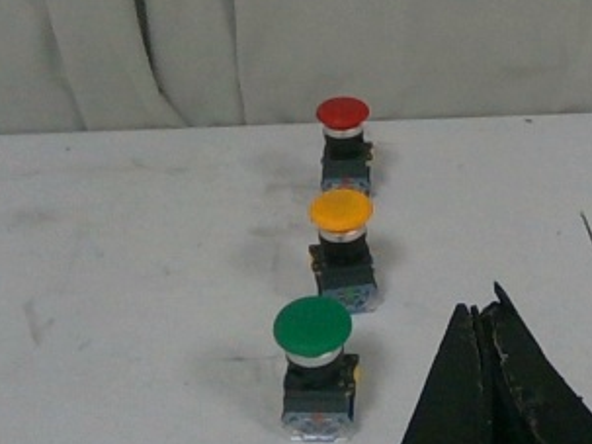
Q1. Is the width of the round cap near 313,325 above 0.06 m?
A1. no

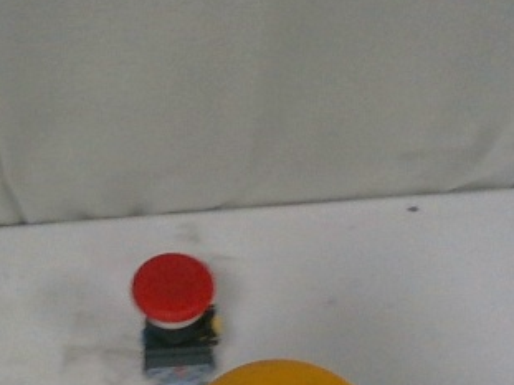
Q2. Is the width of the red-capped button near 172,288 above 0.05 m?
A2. no

